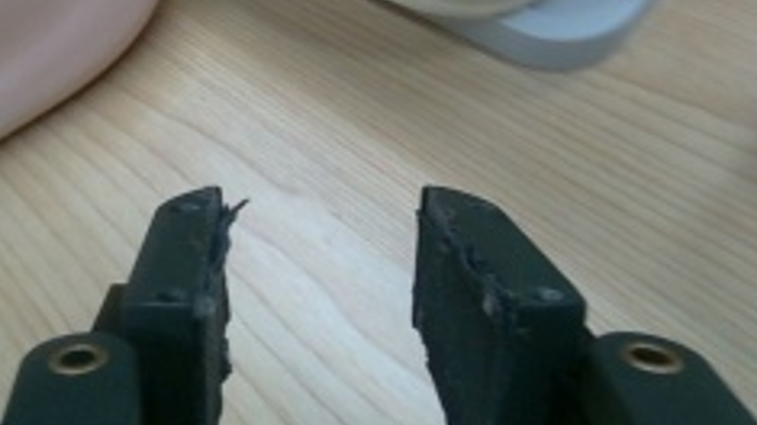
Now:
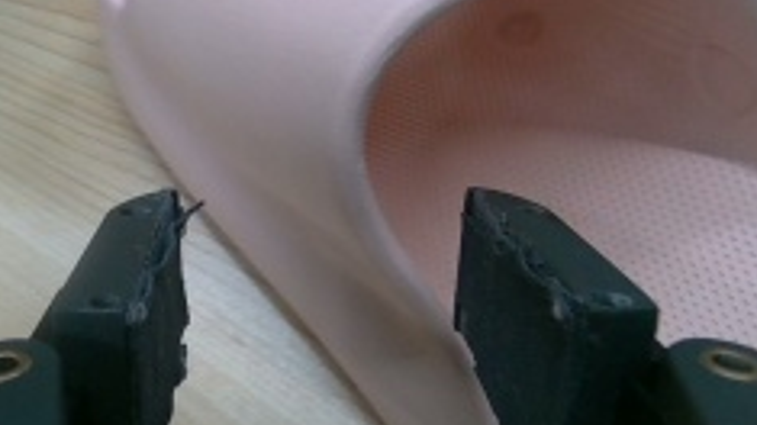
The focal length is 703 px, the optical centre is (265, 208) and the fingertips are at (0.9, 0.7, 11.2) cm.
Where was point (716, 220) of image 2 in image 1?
out of view
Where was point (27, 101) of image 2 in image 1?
[674, 212]
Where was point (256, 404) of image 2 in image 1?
out of view
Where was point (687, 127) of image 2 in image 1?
out of view
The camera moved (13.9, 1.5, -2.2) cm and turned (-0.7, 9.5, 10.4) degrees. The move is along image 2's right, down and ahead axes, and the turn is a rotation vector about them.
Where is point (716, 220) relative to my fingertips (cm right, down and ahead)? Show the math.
In image 1: out of view, so can't triangulate
Depth by eye ≈ 14.6 cm
Right of the camera = (x − centre x) × depth ÷ focal length = (716 − 265) × 14.6 ÷ 703 = 9.4 cm
Down from the camera = (y − centre y) × depth ÷ focal length = (220 − 208) × 14.6 ÷ 703 = 0.2 cm
Offset = (right, down, depth) − fingertips = (9.4, 0.2, 14.6) − (0.9, 0.7, 11.2) = (8.5, -0.5, 3.4) cm
Would closing now pinch that exact spot? no
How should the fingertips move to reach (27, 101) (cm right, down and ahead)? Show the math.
In image 1: (674, 212)
Lens distortion: small
Without the rotation = (674, 212) rotated by (0.7, -9.5, -10.4) degrees = (525, 145)
Parallax in x = 525 − 27 = 498 px
Pixels from centre = 525 − 265 = 260 px
Depth = (focal length × move right − pixels from centre × move ahead) ÷ parallax = (703 × 13.9 − 260 × (-2.2)) ÷ 498 = (9771.7 − (-572)) ÷ 498 = 10343.7 ÷ 498 = 20.8 cm
Right of the camera = (x − centre x) × depth ÷ focal length = (27 − 265) × 20.8 ÷ 703 = -7.0 cm
Down from the camera = (y − centre y) × depth ÷ focal length = (101 − 208) × 20.8 ÷ 703 = -3.2 cm
Offset = (right, down, depth) − fingertips = (-7.0, -3.2, 20.8) − (0.9, 0.7, 11.2) = (-7.9, -3.9, 9.6) cm
Would closing now pinch that exact spot? no
